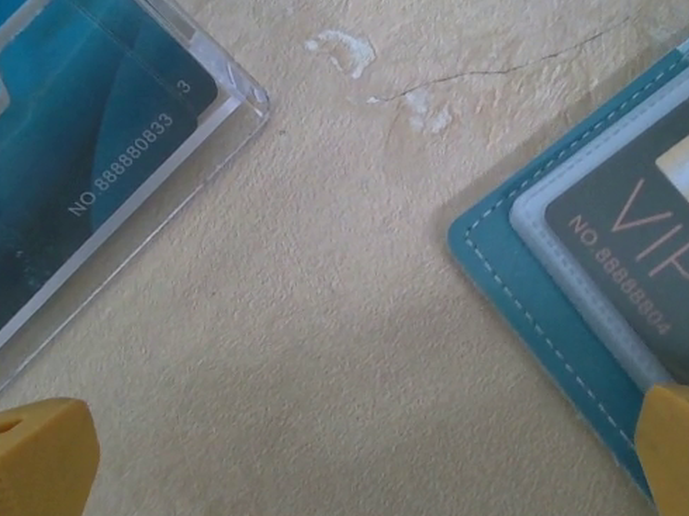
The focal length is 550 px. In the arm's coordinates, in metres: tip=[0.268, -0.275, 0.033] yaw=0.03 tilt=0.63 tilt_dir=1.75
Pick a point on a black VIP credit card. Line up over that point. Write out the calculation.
Black VIP credit card: at (688, 227)
Going straight down, the gripper lands at: (369, 400)
Gap right in the image ≈ 0.058 m
Gap up in the image ≈ 0.032 m
Image right, in the arm's axes = (cos(yaw), sin(yaw)) = (cos(0.03), sin(0.03)) = (1.000, 0.030)
Image up, in the arm's axes = (-sin(yaw), cos(yaw)) = (-0.030, 1.000)
Move = gap right · image right + gap up · image up = 0.058 · (1.000, 0.030) + 0.032 · (-0.030, 1.000) = (0.057, 0.034) m
New position = tip + move = (0.268, -0.275) + (0.057, 0.034) = (0.325, -0.241) m
Length of the move = √(0.057² + 0.034²) = 0.066 m
Already lined up (within 0.02 m)? 0.066 ≥ 0.02, so no
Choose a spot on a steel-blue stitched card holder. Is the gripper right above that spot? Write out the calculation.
Steel-blue stitched card holder: at (640, 250)
Going straight down, the gripper lands at: (369, 400)
Gap right in the image ≈ 0.050 m
Gap up in the image ≈ 0.029 m
Image right, in the arm's axes = (cos(yaw), sin(yaw)) = (cos(0.03), sin(0.03)) = (1.000, 0.030)
Image up, in the arm's axes = (-sin(yaw), cos(yaw)) = (-0.030, 1.000)
Move = gap right · image right + gap up · image up = 0.050 · (1.000, 0.030) + 0.029 · (-0.030, 1.000) = (0.049, 0.031) m
New position = tip + move = (0.268, -0.275) + (0.049, 0.031) = (0.317, -0.244) m
Length of the move = √(0.049² + 0.031²) = 0.058 m
Lined up (within 0.02 m)? 0.058 ≥ 0.02, so no
